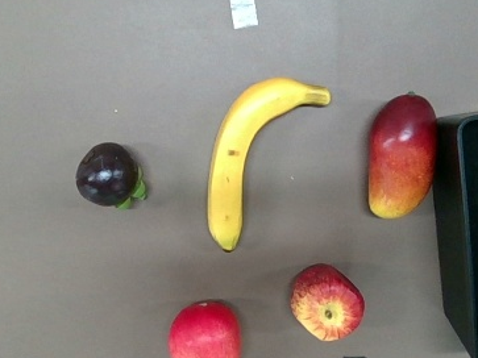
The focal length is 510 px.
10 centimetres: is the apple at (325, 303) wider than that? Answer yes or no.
No.
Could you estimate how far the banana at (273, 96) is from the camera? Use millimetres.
489
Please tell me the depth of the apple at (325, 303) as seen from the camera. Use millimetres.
488
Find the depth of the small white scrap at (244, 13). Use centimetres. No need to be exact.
50
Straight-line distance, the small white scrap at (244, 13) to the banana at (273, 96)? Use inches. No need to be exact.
4
